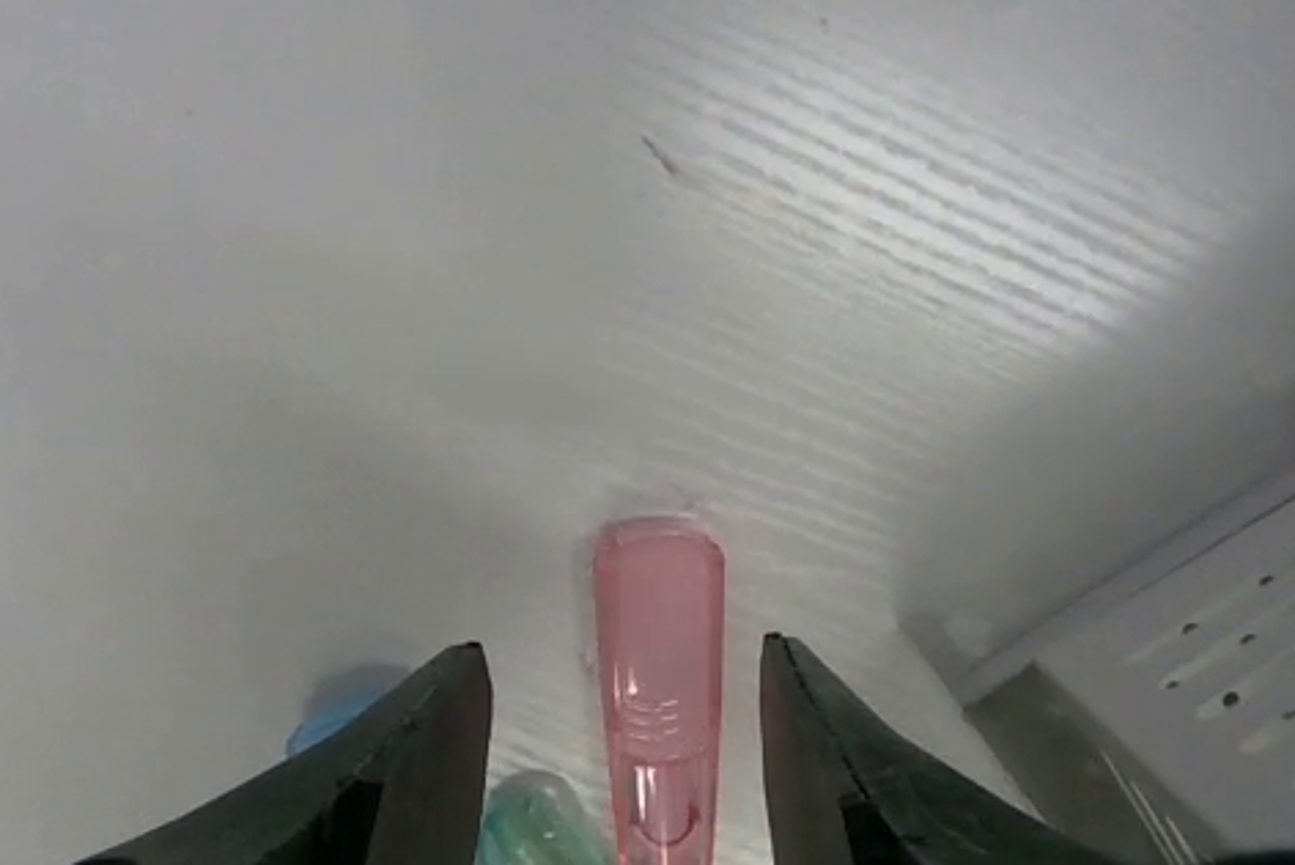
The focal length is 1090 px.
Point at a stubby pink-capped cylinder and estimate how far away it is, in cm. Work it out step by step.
Pixel: (659, 567)
Edge pixels: (604, 712), (720, 712)
Size in pixels = 720 − 604 = 116 px
Actual size ≈ 2.5 cm
Depth = focal length × actual size ÷ size in pixels = 1090 × 2.5 ÷ 116 = 23.5 cm
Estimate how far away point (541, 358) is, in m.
0.22
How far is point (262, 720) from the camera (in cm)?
23.9
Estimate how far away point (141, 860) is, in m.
0.08
